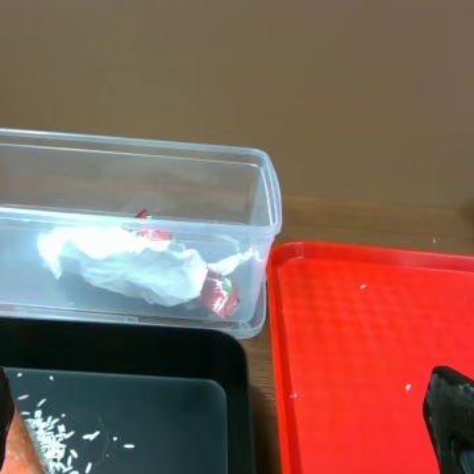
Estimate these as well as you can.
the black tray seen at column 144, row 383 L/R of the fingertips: left
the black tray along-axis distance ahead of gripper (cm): 15.6
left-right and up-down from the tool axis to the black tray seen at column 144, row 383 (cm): left by 5.5 / down by 15.4
